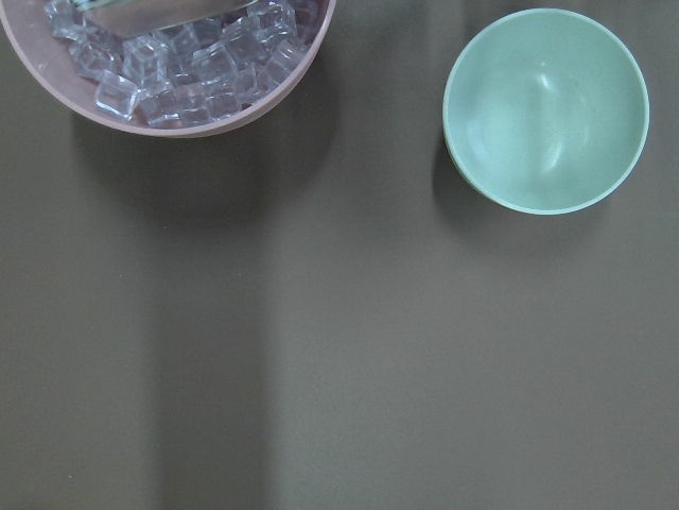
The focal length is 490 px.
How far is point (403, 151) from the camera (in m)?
0.372
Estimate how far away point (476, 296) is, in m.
0.372
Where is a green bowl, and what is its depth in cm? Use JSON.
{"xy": [545, 100], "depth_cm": 36.4}
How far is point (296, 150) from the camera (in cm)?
37.1
